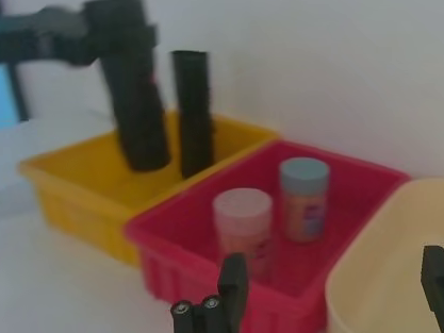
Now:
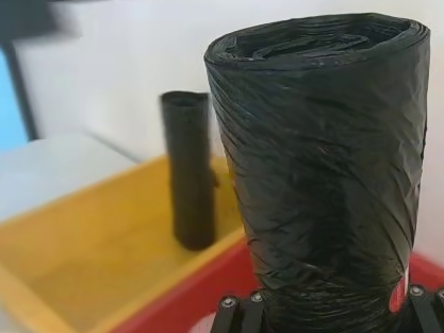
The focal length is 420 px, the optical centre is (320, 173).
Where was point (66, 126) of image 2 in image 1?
[60, 109]
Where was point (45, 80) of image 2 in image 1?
[40, 67]
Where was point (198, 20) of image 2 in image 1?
out of view
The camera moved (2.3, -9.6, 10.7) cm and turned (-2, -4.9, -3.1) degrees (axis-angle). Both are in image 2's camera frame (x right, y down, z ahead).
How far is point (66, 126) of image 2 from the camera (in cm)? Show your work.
Same point in image 1: (60, 109)
Lens distortion: small
Without the rotation = (60, 109) rotated by (2, 4.9, 3.1) degrees = (110, 85)
Parallax in x = 110 - 66 = 44 px
Pixels from centre = 110 - 320 = -210 px
Depth = (focal length · move right - pixels from centre · move ahead) / parallax = (420 · 2.3 - (-210) · 10.7) / 44 = (966 - (-2247)) / 44 = 3213 / 44 = 73.0 cm
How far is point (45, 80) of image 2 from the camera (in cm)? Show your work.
Same point in image 1: (40, 67)
Lens distortion: small
Without the rotation = (40, 67) rotated by (2, 4.9, 3.1) degrees = (93, 44)
Parallax in x = 93 - 45 = 48 px
Pixels from centre = 93 - 320 = -227 px
Depth = (focal length · move right - pixels from centre · move ahead) / parallax = (420 · 2.3 - (-227) · 10.7) / 48 = (966 - (-2428.9)) / 48 = 3394.9 / 48 = 70.7 cm
